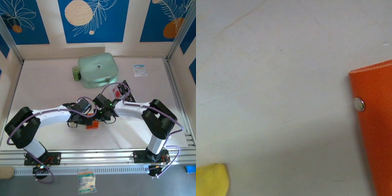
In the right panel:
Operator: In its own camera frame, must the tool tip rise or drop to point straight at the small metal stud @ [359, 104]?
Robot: Up.
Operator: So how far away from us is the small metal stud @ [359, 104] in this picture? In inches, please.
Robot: Approx. 3.2 in.
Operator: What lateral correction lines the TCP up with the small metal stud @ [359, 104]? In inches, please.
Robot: 0.6 in right.
